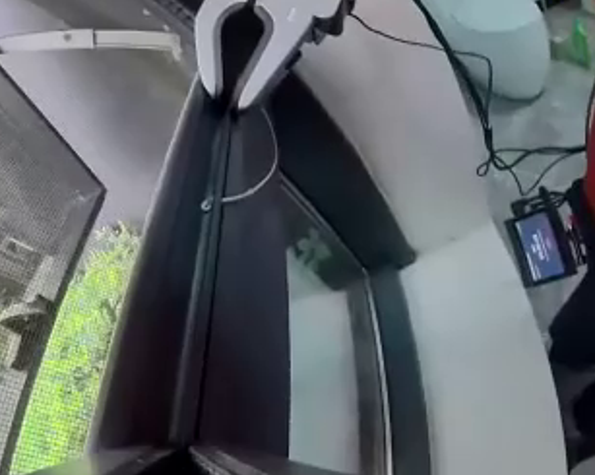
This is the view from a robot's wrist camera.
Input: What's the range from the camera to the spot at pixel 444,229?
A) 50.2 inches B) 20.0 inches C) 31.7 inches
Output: C)
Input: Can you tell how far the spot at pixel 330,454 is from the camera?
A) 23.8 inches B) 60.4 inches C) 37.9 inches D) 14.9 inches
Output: A)
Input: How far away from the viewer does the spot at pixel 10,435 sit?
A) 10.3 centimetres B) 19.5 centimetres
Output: B)
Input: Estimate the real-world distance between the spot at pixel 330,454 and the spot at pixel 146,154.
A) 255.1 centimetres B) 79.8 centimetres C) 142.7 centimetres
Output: B)
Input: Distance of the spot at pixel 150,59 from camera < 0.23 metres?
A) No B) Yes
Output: A)
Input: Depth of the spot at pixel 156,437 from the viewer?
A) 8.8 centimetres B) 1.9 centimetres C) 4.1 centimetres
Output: A)
